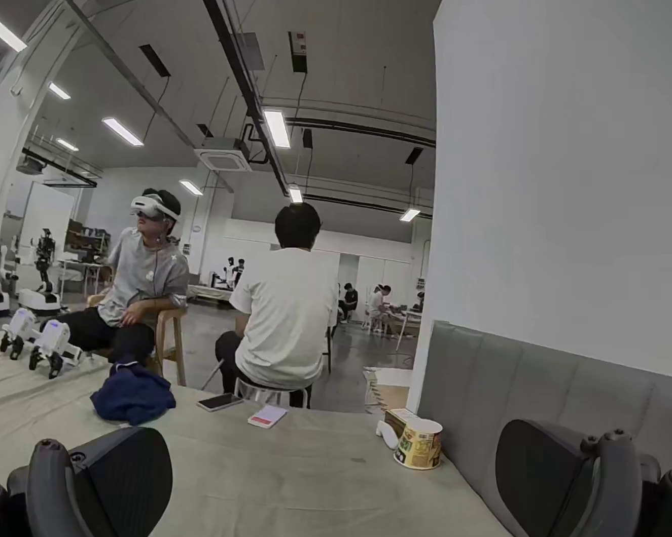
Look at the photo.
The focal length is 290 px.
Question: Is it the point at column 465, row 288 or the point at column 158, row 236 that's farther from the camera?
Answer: The point at column 158, row 236.

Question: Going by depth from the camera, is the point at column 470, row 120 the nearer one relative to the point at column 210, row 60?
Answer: Yes.

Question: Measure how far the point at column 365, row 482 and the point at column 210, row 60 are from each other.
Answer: 22.9 ft.

